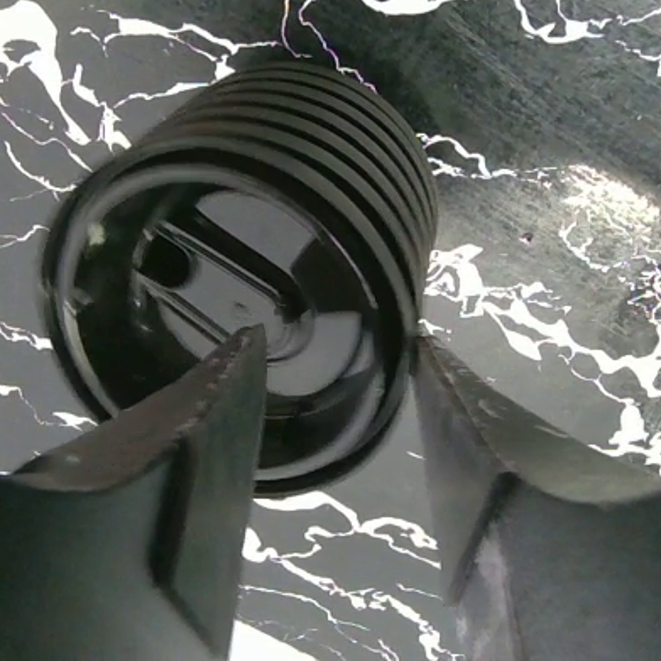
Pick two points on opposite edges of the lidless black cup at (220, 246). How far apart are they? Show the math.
True size ~ 8.0 cm
Edges: (85, 182), (413, 339)
Apparent size = sqrt((413 - 85)**2 + (339 - 182)**2) = 364 px
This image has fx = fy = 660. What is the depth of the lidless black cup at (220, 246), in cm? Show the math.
Distance = focal length * true size / apparent size = 660 * 8.0 / 364 = 14.5 cm
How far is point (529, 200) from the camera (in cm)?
21.4
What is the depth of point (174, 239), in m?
0.16
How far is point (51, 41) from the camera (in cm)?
22.0
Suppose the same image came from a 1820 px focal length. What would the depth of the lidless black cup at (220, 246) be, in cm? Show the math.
Distance = focal length * true size / apparent size = 1820 * 8.0 / 364 = 40.0 cm
